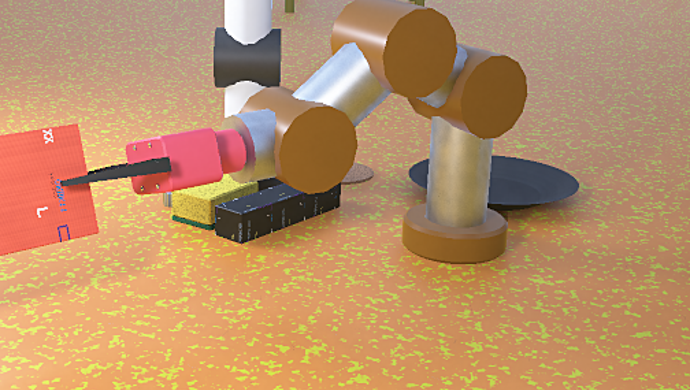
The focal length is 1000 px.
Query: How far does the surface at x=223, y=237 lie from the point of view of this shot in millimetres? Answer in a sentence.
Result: It's about 1135mm away.
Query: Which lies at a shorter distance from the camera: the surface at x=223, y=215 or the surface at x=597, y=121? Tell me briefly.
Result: the surface at x=223, y=215
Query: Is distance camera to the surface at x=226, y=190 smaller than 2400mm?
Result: yep
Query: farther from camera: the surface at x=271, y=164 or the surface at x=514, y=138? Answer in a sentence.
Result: The farther one is the surface at x=514, y=138.
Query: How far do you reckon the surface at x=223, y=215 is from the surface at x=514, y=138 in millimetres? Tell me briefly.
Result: Somewhere around 647mm.
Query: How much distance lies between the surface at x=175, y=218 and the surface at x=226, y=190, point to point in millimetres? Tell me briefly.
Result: Best guess: 70mm.
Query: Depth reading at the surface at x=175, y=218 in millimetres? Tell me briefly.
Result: 1181mm from the camera.
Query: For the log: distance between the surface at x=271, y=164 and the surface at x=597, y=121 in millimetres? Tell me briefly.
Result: approx 942mm
